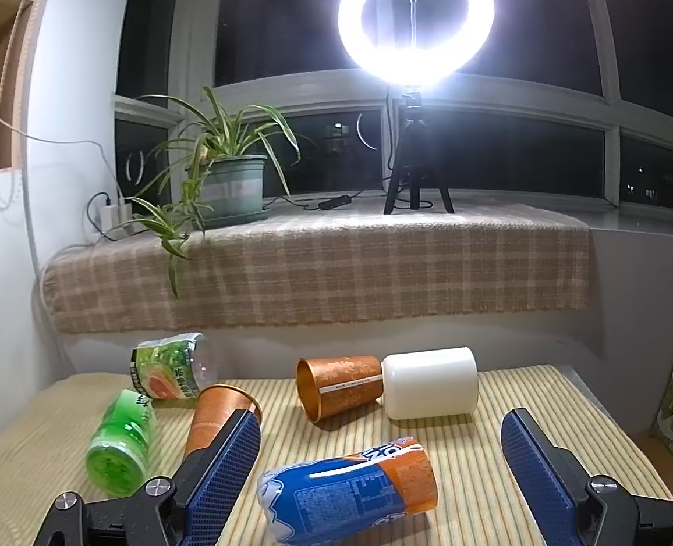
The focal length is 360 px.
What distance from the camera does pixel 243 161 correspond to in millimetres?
562

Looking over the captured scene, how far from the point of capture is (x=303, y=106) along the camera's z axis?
3.632ft

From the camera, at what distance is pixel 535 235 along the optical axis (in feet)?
1.393

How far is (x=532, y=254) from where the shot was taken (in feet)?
1.412

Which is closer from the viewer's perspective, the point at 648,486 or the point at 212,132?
the point at 648,486

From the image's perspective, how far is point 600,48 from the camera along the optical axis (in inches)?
36.62

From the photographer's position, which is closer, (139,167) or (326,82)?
(139,167)

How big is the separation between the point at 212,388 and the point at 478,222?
36.9cm

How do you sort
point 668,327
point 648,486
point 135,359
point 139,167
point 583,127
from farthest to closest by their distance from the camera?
point 583,127
point 139,167
point 668,327
point 135,359
point 648,486

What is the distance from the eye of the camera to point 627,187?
3.468ft

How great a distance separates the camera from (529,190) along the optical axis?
1.146m

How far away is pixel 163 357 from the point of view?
0.388 m

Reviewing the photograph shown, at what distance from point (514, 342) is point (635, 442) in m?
0.421

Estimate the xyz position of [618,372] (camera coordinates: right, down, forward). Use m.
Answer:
(0.496, 0.164, 0.471)

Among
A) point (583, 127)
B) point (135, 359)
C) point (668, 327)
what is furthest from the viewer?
point (583, 127)

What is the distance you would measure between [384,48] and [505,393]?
53.8 centimetres

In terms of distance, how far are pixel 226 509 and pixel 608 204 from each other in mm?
1509

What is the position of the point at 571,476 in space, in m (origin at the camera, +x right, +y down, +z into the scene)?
(0.057, 0.049, 0.063)

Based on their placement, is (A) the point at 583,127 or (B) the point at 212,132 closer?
(B) the point at 212,132

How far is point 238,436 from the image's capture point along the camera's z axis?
0.098 metres

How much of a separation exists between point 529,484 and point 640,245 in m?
0.546

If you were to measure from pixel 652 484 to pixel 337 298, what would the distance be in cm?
42.7

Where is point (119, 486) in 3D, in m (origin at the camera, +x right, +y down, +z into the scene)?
(-0.209, 0.184, 0.242)
